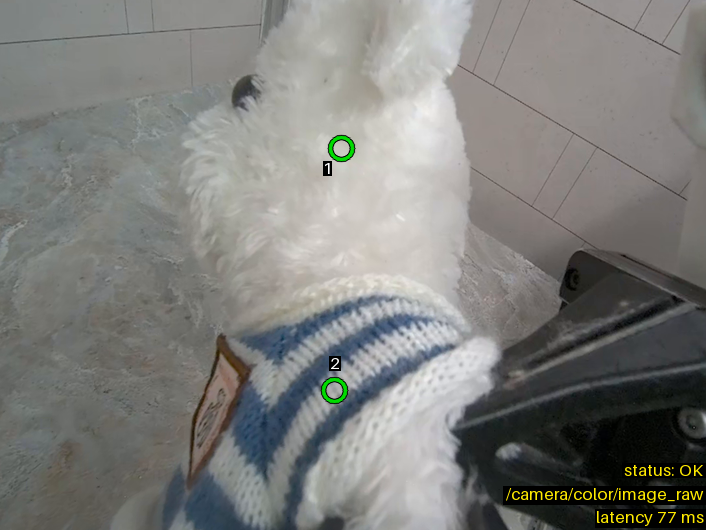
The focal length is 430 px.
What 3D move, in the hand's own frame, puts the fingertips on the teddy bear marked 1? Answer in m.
left by 0.017, then up by 0.062, then forward by 0.063
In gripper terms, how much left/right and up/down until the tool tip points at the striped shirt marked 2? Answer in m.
left by 0.015, then up by 0.025
